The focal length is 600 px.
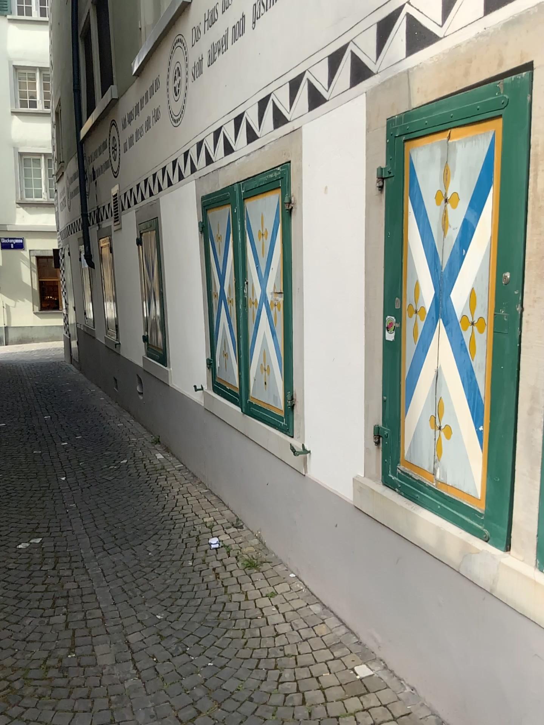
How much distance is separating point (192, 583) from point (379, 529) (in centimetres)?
129

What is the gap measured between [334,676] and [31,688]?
128cm

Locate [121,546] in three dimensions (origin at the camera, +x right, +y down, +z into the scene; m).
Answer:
(-0.97, 1.25, 3.92)

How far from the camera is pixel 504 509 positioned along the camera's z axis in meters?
2.01

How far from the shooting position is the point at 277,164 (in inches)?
132

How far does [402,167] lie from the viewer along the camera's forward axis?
235 centimetres

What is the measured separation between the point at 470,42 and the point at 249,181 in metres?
1.93

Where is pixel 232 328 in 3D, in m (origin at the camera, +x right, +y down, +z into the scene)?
(-0.27, -0.18, 4.21)

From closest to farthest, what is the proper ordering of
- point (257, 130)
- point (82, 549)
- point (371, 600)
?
point (371, 600), point (257, 130), point (82, 549)

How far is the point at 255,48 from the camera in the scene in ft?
11.6

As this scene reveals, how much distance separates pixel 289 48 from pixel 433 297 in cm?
171

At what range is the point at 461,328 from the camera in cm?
212

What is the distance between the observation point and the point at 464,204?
80.5 inches

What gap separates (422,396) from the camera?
235 centimetres

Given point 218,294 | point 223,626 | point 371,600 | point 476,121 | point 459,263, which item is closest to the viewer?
point 476,121

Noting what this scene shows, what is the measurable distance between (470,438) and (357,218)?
108 cm

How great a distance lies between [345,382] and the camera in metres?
2.89

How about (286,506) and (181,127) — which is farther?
(181,127)

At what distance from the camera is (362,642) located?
110 inches

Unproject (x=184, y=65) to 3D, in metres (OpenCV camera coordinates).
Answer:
(-0.71, -2.37, 4.93)

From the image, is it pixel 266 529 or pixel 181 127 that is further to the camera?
pixel 181 127

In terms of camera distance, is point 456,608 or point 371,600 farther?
point 371,600

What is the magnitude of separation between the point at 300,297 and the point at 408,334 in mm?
964
